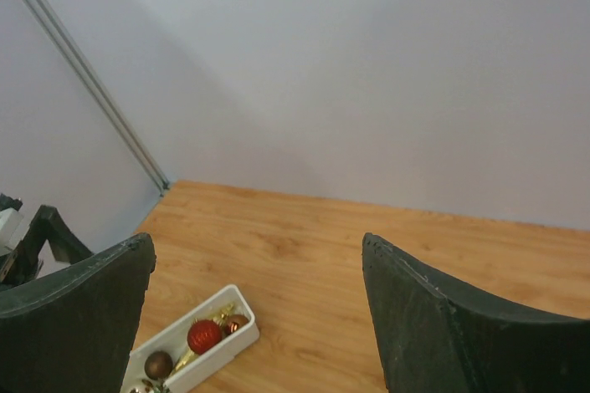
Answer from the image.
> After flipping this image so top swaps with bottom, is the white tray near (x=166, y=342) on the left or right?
left
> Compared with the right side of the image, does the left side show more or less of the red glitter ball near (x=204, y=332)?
more
